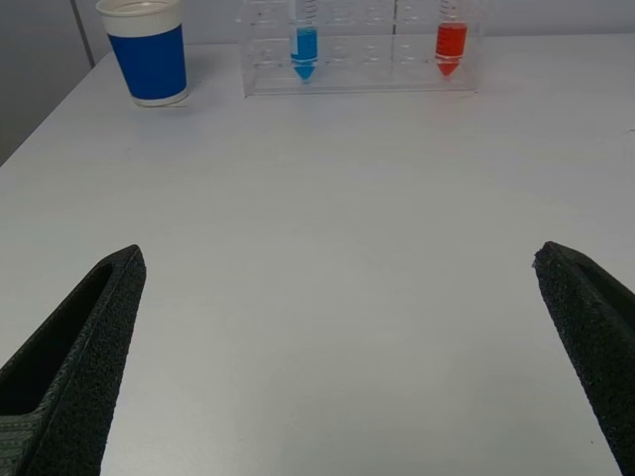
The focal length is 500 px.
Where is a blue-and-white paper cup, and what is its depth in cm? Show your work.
Pixel: (159, 66)
Opposite edges: (115, 54), (183, 48)
Span in the image = √((183 - 115)² + (54 - 48)²) = 68 px
True span ≈ 6.4 cm
Distance = focal length × true span / span in the image = 500 × 6.4 / 68 = 47.1 cm
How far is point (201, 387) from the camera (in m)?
0.252
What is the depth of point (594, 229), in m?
0.330
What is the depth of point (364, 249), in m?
0.325
